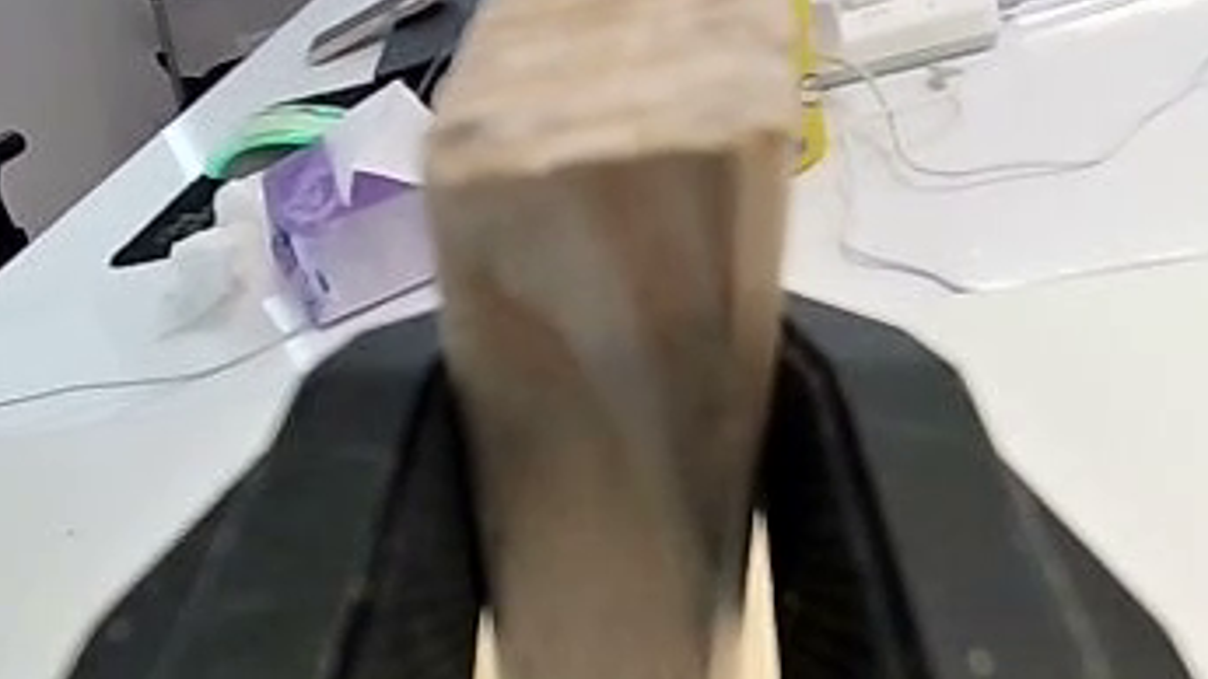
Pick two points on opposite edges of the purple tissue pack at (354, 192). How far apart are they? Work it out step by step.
Real span ≈ 9.0 cm
Endpoints: (325, 135), (404, 291)
Apparent span = √((404 − 325)² + (291 − 135)²) = 175 px
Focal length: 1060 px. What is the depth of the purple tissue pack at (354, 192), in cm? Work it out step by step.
Depth = focal length × real span ÷ apparent span = 1060 × 9.0 ÷ 175 = 54.5 cm
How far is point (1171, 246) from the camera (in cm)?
38.5
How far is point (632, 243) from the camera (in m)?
0.07
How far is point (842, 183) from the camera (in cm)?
49.8
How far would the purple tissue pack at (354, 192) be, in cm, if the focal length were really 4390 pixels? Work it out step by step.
Depth = focal length × real span ÷ apparent span = 4390 × 9.0 ÷ 175 = 225.8 cm
